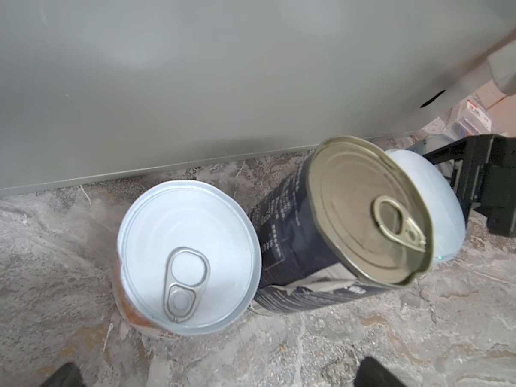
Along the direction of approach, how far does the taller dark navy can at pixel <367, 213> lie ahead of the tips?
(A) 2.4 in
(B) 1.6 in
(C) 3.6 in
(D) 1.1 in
(A)
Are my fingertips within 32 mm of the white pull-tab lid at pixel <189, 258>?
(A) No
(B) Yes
(A)
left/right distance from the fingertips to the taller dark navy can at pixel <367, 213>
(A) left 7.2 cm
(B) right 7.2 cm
(B)
